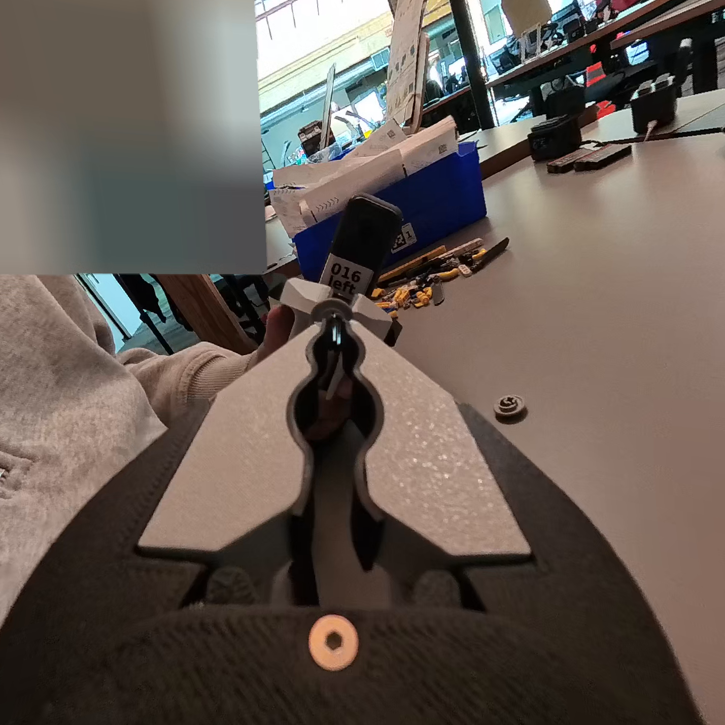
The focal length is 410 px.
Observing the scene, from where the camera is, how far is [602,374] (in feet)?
0.843

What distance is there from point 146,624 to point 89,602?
0.012 meters

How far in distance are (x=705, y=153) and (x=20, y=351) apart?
652mm

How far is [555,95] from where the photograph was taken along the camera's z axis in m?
0.714

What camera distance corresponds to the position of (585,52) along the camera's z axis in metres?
2.148

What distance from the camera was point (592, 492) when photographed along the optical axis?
0.197 metres

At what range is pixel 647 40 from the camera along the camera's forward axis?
2017 mm

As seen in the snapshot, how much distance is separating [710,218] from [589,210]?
0.132 metres

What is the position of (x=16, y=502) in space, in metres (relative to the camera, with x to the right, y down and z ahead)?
(-0.143, 0.058, 0.158)

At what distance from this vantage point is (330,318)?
0.467ft

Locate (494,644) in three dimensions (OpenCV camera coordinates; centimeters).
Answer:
(1.6, 3.4, 5.1)

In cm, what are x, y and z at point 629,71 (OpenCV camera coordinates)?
(157.1, -172.9, 254.4)

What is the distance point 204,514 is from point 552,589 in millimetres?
55

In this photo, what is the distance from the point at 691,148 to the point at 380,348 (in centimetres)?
59.0

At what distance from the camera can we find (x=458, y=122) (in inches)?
170.58

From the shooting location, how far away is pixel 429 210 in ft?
1.922

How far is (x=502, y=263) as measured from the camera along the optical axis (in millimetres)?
453

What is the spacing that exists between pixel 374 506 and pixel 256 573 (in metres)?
0.023
